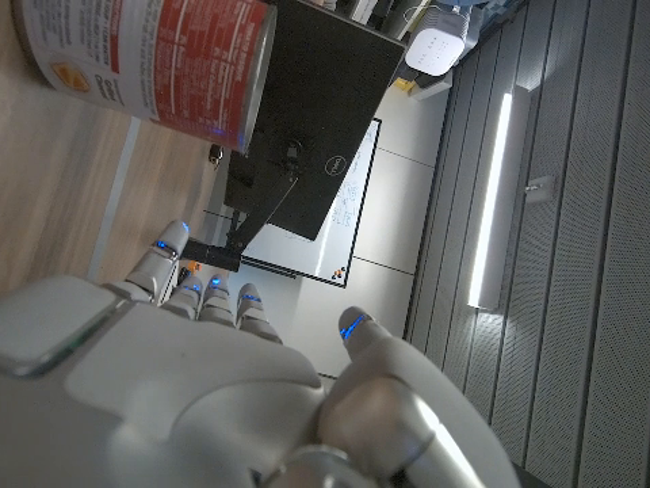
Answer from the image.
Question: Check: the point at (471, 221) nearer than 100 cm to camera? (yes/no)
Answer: No

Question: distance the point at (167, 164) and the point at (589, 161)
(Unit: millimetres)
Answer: 1777

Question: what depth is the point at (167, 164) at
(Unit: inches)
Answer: 14.4

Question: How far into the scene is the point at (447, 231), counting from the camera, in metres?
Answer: 2.205

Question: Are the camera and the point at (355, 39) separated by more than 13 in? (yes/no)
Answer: Yes

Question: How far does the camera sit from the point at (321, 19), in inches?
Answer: 26.7

